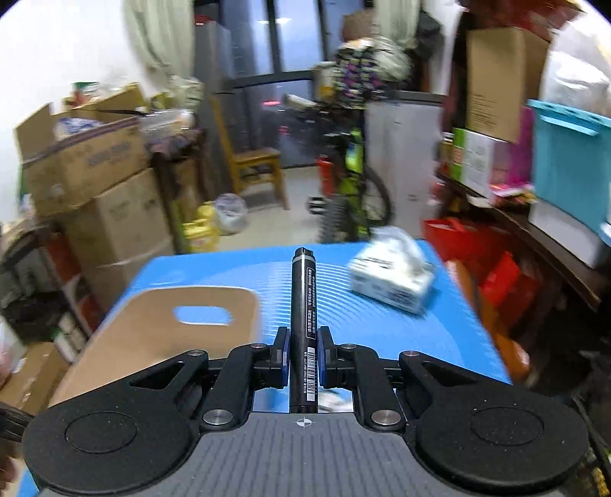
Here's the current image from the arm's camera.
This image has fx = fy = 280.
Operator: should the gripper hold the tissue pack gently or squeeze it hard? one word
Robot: gently
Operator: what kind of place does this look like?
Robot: a cluttered indoor storage area
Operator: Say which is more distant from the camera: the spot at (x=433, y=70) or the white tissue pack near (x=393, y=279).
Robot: the spot at (x=433, y=70)
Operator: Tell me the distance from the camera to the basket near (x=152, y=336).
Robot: 0.362 meters
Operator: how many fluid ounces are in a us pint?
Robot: 16 fluid ounces
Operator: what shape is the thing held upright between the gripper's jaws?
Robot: a long thin cylinder
